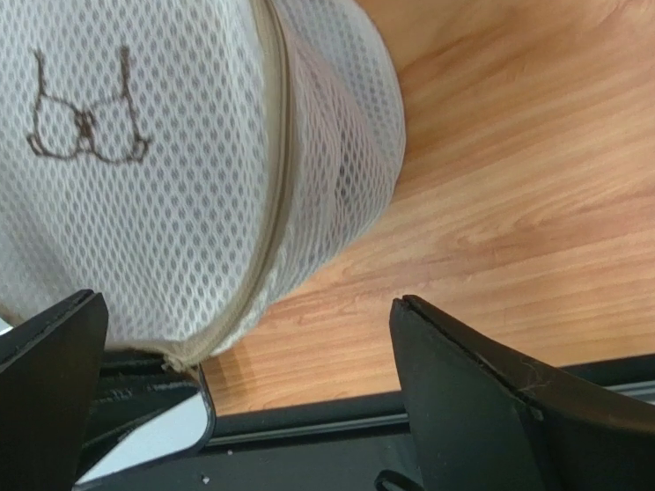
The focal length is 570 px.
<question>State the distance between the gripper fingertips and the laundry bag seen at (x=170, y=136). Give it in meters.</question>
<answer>about 0.057 m</answer>
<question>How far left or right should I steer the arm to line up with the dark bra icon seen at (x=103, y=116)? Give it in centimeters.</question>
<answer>left by 4.5 cm</answer>
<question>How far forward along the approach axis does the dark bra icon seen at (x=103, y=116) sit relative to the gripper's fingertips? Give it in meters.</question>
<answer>about 0.062 m</answer>
